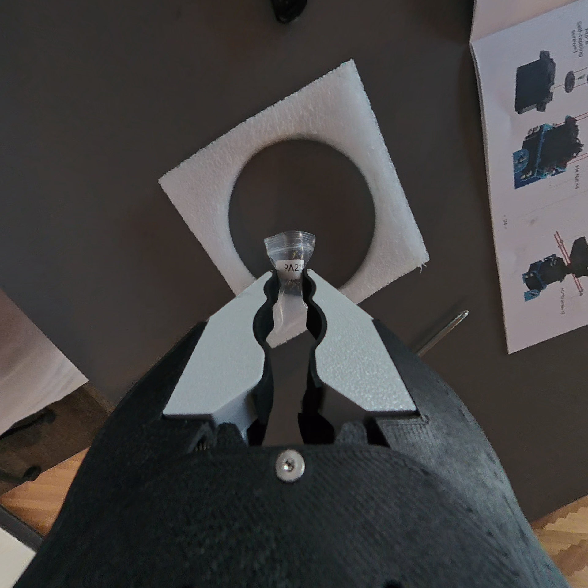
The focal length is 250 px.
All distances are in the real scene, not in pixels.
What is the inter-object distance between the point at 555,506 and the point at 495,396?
174mm

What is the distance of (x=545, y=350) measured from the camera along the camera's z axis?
199 millimetres

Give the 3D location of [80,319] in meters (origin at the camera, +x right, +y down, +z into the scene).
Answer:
(-0.136, 0.016, 0.157)

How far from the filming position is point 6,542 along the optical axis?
1383 mm

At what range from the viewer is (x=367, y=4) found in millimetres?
128

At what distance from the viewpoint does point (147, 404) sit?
2.59 inches

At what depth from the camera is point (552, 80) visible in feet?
0.472

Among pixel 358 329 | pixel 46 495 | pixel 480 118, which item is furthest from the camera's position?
pixel 46 495

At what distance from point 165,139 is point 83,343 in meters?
0.137

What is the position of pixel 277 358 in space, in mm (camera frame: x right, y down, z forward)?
(-12, 47, 178)

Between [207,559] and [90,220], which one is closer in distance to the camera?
[207,559]

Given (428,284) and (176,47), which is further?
(428,284)

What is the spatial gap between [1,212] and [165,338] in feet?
0.364

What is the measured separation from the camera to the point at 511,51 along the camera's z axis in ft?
0.452

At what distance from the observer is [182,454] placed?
0.055m

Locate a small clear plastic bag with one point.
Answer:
[291,251]

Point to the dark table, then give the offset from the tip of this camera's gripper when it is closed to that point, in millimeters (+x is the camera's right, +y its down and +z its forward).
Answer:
(95, 127), offset (-103, -75, -22)

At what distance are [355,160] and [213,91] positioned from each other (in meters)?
0.085

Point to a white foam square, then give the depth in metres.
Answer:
[318,105], 0.130 metres

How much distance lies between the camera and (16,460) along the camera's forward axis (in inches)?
51.59
